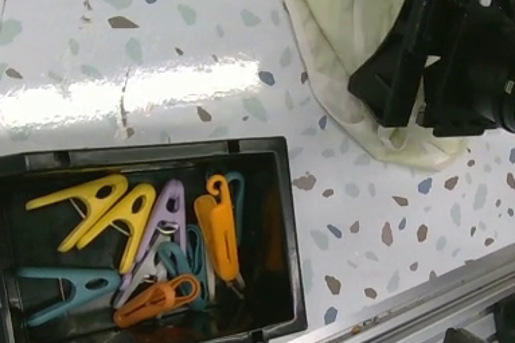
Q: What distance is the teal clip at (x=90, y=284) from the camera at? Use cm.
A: 32.4 centimetres
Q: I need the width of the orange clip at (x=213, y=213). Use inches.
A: 0.8 inches
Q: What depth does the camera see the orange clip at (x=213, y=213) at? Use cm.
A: 32.7 centimetres
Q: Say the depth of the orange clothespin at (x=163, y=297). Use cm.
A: 32.2 centimetres
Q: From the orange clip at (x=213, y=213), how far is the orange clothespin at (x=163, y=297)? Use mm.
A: 60 millimetres
